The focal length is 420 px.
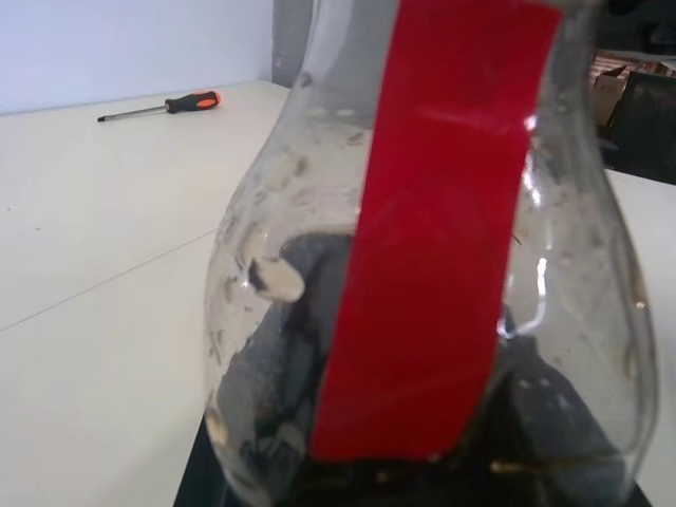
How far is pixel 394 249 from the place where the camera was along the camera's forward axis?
69mm

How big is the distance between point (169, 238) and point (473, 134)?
11.93 inches

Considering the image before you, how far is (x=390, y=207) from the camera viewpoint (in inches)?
2.78

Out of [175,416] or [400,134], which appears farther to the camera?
[175,416]

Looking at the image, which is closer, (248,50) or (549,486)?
(549,486)

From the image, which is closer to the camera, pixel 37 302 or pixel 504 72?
pixel 504 72

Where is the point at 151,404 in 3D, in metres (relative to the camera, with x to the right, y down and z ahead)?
(-0.091, 0.072, 0.203)

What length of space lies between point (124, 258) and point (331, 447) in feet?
0.931

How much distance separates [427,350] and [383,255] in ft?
0.055

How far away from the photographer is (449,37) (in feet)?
0.245

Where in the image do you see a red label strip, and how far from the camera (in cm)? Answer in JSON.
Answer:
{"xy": [433, 254], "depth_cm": 6.9}

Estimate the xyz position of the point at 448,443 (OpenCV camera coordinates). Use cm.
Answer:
(1.7, 2.9, 6.4)

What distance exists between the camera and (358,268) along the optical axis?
7.0 centimetres

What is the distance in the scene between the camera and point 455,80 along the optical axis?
7.3cm

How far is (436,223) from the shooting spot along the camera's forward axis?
6.9cm

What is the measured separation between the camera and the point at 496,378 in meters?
0.067

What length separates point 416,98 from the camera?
0.075 metres
